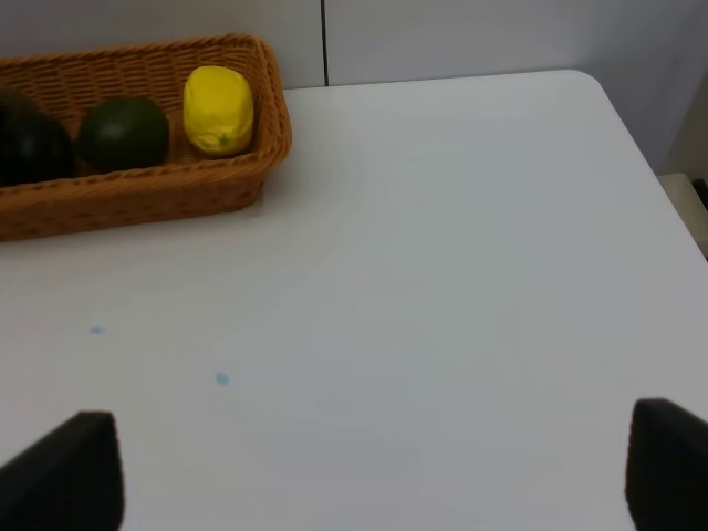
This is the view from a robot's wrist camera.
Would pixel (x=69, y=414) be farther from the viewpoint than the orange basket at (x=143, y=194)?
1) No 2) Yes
1
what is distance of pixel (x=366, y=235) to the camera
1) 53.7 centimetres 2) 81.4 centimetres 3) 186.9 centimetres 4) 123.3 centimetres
1
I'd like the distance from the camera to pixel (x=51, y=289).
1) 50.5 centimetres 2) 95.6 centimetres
1
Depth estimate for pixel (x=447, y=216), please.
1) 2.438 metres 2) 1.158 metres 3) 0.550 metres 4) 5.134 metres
3
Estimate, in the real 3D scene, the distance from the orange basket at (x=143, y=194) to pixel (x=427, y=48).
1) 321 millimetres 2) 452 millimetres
1
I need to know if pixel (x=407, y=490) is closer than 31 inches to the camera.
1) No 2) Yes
2
